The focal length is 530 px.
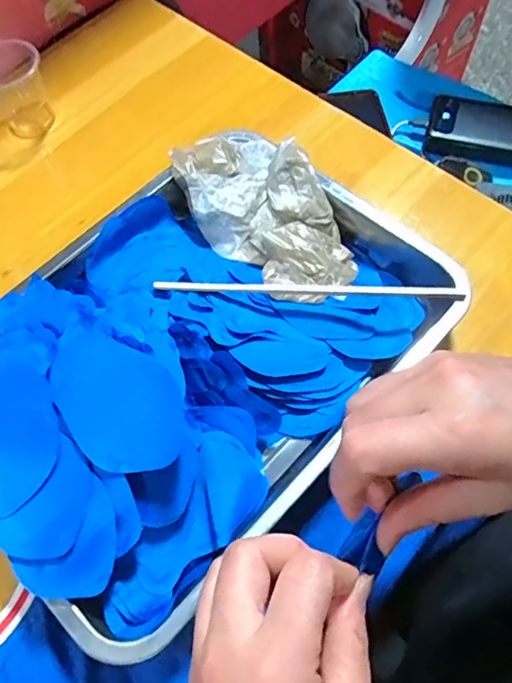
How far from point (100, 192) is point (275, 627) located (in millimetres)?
475

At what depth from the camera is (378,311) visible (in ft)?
1.374

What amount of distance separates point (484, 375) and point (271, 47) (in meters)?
1.465

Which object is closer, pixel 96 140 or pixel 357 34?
pixel 96 140

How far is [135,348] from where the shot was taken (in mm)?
347

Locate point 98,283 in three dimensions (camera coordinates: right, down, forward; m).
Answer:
(-0.129, -0.048, 0.432)

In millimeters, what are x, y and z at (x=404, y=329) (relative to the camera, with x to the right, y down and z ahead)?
(114, -9, 407)

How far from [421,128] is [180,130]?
0.308 meters

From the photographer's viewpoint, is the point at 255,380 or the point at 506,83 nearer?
the point at 255,380

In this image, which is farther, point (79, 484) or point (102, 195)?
point (102, 195)

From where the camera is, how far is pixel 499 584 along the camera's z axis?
1.194ft

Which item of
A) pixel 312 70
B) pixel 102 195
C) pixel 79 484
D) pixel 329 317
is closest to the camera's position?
pixel 79 484

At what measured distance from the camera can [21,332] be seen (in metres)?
0.377

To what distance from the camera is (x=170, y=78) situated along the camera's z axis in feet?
1.992

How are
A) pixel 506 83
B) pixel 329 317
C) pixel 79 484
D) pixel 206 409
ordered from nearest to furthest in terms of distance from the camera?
pixel 79 484 < pixel 206 409 < pixel 329 317 < pixel 506 83

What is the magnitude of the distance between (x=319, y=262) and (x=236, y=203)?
92mm

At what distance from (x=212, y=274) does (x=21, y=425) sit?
0.584ft

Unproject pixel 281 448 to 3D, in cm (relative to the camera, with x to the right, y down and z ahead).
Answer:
(1.8, 7.7, 38.1)

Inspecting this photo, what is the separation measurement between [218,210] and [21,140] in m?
0.279

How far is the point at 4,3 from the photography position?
598mm

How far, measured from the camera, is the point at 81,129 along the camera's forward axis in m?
0.583

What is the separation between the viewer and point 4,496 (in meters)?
0.333

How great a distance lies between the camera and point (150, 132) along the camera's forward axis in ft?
1.904
